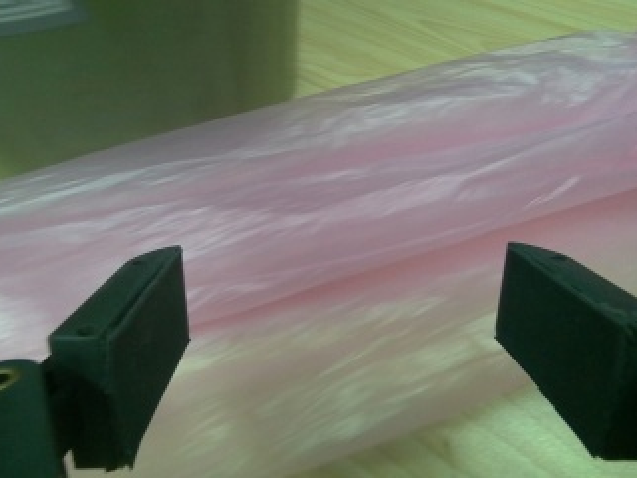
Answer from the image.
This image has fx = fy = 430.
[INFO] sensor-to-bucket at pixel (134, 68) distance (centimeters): 15
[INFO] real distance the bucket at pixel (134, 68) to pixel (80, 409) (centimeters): 13
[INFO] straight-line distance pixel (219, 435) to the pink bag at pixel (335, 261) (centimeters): 6
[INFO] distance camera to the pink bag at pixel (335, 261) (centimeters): 12
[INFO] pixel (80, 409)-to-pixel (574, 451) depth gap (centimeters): 6
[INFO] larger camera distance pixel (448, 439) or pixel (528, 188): pixel (528, 188)
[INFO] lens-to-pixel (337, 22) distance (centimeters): 25
